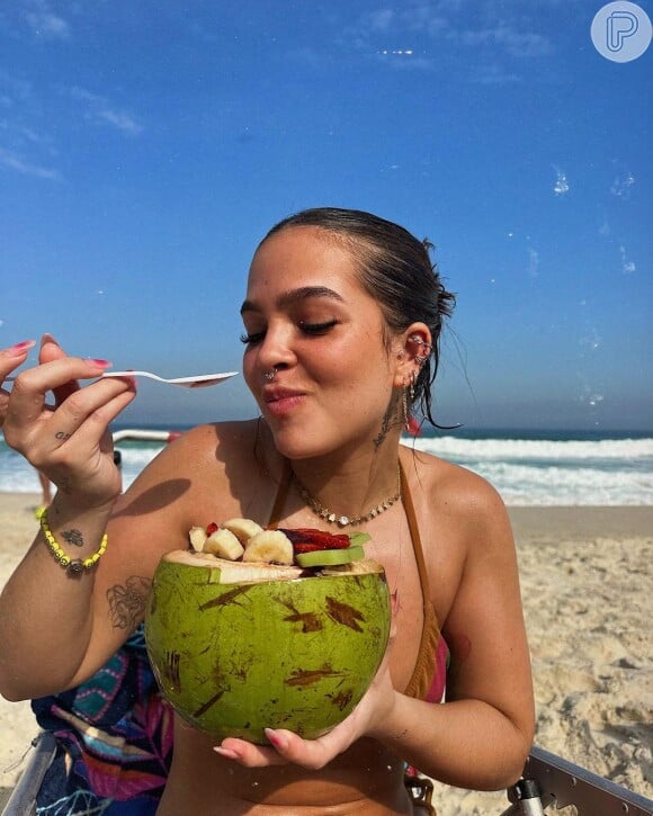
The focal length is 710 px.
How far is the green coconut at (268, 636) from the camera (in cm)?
42.7
